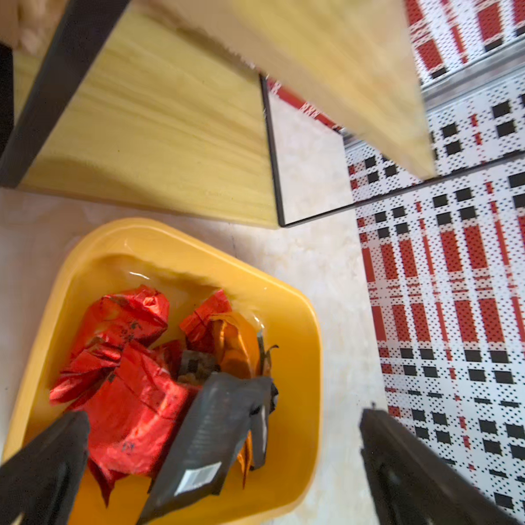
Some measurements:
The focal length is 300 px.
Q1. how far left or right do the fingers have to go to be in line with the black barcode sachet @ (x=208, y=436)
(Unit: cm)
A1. 0.8 left

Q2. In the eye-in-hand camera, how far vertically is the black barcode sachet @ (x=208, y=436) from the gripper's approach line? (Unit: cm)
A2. 8.1 down

